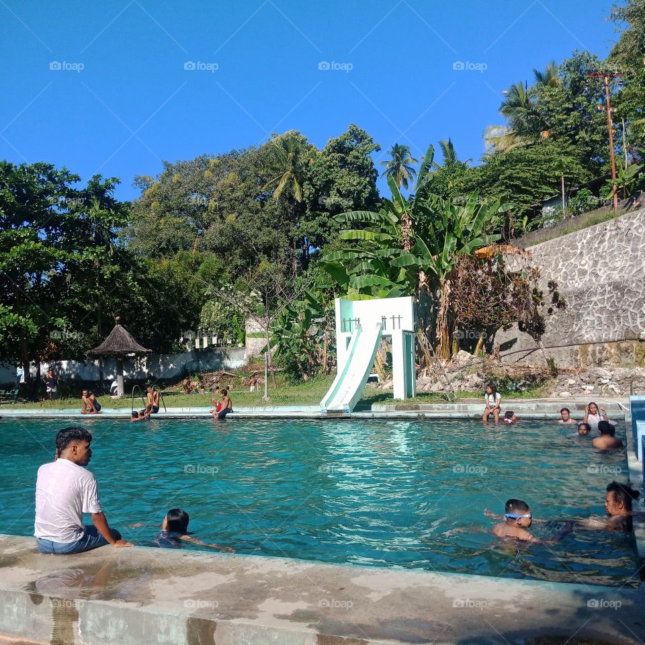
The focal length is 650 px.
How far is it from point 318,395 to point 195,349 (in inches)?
514

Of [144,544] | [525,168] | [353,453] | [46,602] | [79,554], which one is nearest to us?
[46,602]

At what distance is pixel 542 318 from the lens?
87.3ft

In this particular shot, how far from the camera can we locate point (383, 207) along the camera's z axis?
84.9 ft

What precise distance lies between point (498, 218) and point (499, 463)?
2344 cm

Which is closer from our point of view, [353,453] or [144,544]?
[144,544]

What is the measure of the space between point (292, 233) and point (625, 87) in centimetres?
2107

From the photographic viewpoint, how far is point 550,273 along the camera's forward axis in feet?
90.3

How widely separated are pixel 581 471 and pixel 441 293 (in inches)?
612

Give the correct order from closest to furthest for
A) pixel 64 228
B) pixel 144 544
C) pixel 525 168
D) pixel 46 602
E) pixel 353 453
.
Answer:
pixel 46 602
pixel 144 544
pixel 353 453
pixel 64 228
pixel 525 168

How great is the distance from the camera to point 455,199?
112 ft

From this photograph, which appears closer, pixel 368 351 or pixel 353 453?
pixel 353 453

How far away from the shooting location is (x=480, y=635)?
3375 millimetres

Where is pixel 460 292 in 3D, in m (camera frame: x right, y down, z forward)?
(5.33, -1.15, 24.98)

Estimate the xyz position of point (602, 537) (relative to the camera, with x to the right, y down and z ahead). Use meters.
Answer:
(3.13, 2.40, 7.24)

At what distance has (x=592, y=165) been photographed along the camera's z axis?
36.3m

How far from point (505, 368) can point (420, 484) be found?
13.4m

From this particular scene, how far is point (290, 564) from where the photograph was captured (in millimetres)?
4629

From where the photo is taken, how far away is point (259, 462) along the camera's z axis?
1227 centimetres

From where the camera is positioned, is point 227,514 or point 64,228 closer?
point 227,514

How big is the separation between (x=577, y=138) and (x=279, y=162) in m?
19.4

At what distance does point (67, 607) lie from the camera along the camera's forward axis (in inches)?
157

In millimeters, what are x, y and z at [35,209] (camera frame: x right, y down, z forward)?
(-12322, -4868, 27828)
